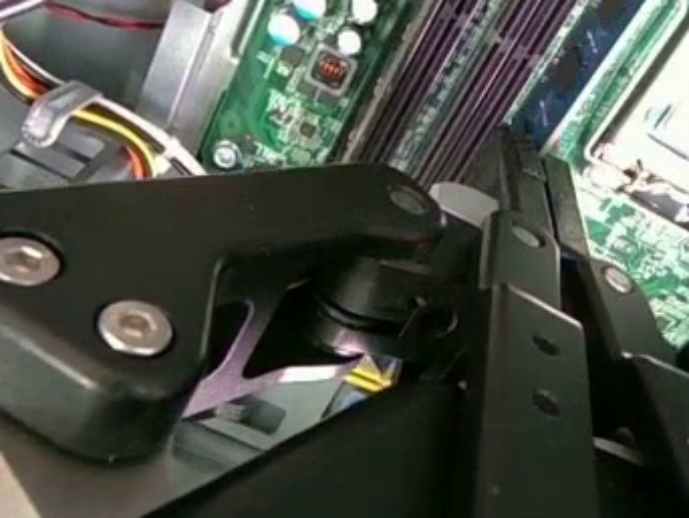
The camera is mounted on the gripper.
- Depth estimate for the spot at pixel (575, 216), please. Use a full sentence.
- The z-distance from the camera to the spot at pixel (575, 216) is 14.3 cm.
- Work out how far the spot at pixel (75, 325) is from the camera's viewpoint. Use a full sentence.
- The z-distance from the camera to the spot at pixel (75, 325) is 7.5 cm.
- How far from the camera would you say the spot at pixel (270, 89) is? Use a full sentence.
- Seen from the camera, the spot at pixel (270, 89) lies at a depth of 21.5 cm.
